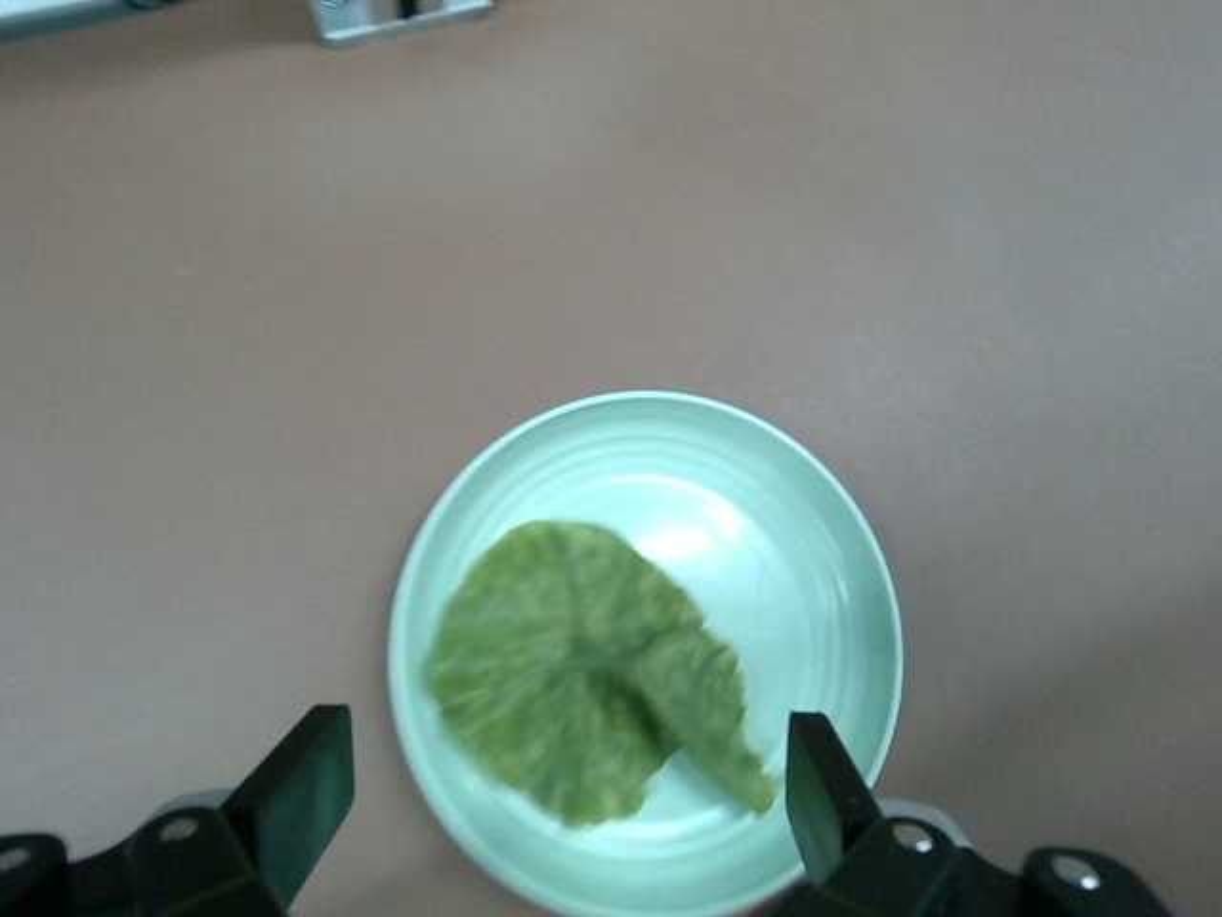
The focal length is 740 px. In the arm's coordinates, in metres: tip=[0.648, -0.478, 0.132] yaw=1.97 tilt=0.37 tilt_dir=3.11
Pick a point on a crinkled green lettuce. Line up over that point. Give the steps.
Crinkled green lettuce: pixel (575, 667)
Going straight down, the gripper lands at: (539, 709)
Offset right in the picture: about 0.014 m
Offset up in the picture: about 0.015 m
Picture right, in the arm's axes = (cos(yaw), sin(yaw)) = (cos(1.97), sin(1.97)) = (-0.389, 0.921)
Picture up, in the arm's axes = (-sin(yaw), cos(yaw)) = (-0.921, -0.389)
Move = offset right * picture right + offset up * picture up = 0.014 * (-0.389, 0.921) + 0.015 * (-0.921, -0.389) = (-0.019, 0.007) m
Goal = tip + move = (0.648, -0.478) + (-0.019, 0.007) = (0.629, -0.471) m
Length of the move = sqrt((-0.019)^2 + 0.007^2) = 0.02025 m
Already lined up (within 0.02 m)? 0.02025 >= 0.02, so no
